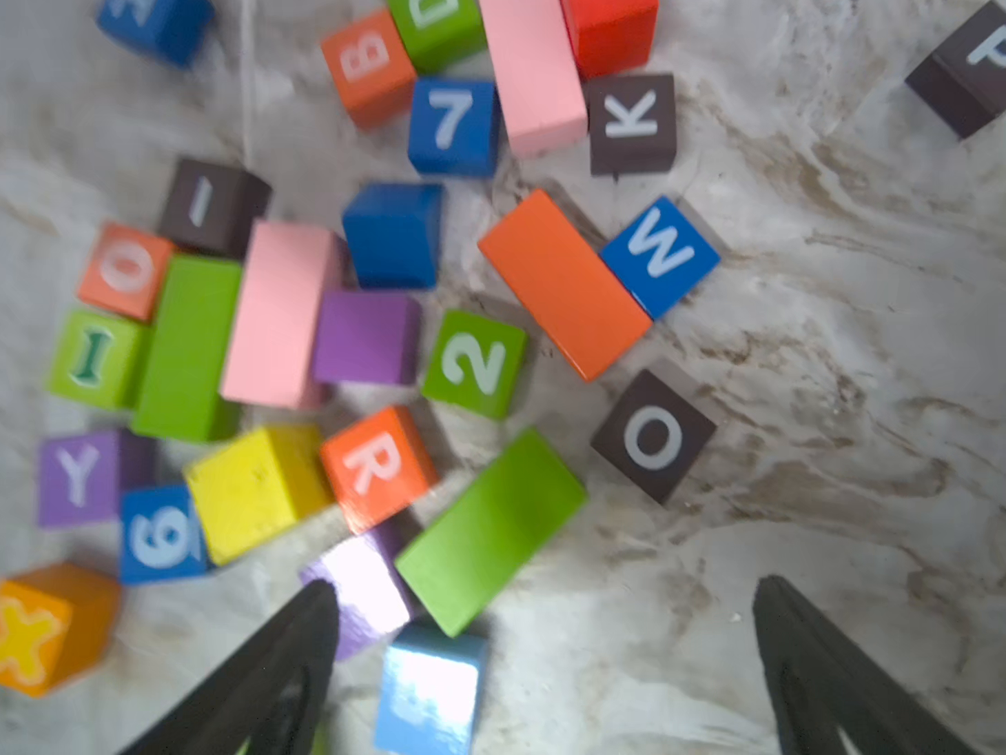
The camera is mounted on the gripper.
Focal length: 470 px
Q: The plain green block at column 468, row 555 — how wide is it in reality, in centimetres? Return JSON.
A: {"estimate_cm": 2.8}
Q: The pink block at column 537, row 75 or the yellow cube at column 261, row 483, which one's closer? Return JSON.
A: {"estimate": "yellow cube"}
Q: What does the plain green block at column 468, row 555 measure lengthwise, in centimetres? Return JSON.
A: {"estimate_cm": 6.0}
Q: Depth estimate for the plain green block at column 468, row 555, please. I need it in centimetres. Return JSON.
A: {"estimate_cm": 14.7}
